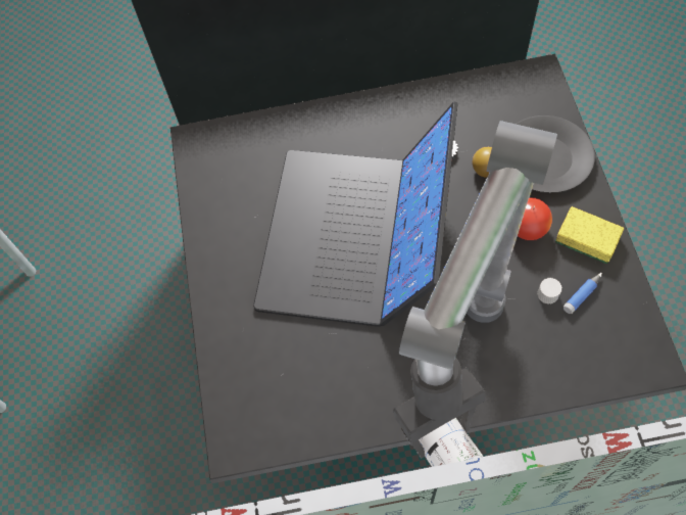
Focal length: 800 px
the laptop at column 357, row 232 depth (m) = 1.48
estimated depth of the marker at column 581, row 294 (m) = 1.40
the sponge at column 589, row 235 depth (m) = 1.44
